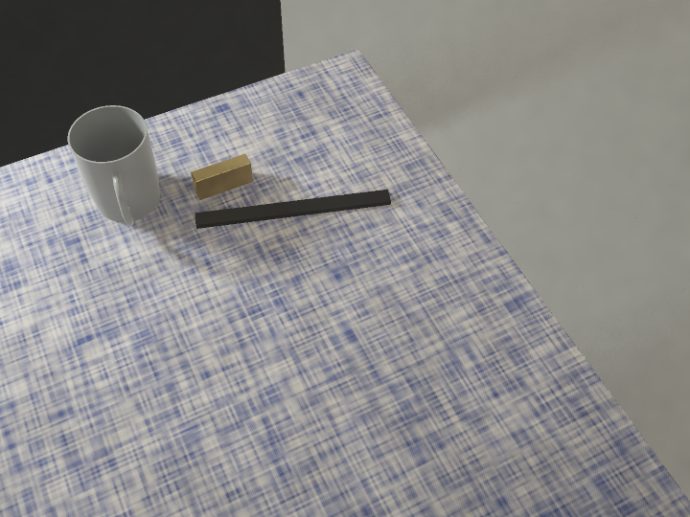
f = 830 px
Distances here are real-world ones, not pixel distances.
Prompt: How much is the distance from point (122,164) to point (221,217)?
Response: 15.9 cm.

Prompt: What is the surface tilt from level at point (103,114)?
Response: 90°.

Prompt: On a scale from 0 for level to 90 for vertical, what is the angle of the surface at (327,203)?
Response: 1°.

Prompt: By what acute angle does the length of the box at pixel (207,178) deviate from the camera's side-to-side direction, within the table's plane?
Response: 25°.

